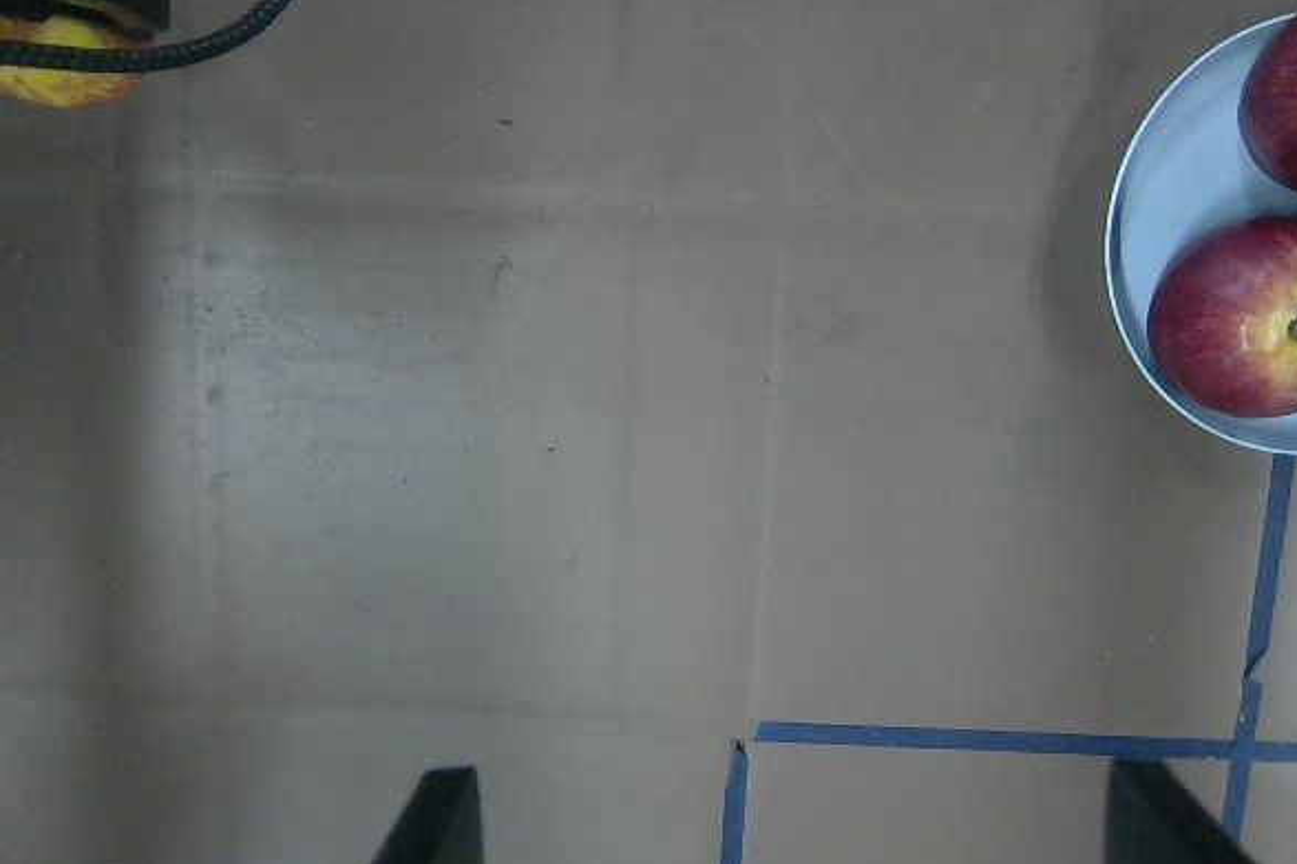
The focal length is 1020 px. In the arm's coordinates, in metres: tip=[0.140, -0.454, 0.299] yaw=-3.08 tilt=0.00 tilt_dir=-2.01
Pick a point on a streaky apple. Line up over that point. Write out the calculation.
Streaky apple: at (1264, 312)
Spot straight below the gripper: (741, 486)
Offset right in the picture ≈ 0.196 m
Offset up in the picture ≈ 0.075 m
Picture right, in the arm's axes = (cos(yaw), sin(yaw)) = (cos(-3.08), sin(-3.08)) = (-0.998, -0.062)
Picture up, in the arm's axes = (-sin(yaw), cos(yaw)) = (0.062, -0.998)
Move = offset right × picture right + offset up × picture up = 0.196 × (-0.998, -0.062) + 0.075 × (0.062, -0.998) = (-0.191, -0.087) m
Target = tip + move = (0.140, -0.454) + (-0.191, -0.087) = (-0.051, -0.541) m
Length of the move = √((-0.191)² + (-0.087)²) = 0.210 m
Already lined up (within 0.02 m)? 0.210 ≥ 0.02, so no
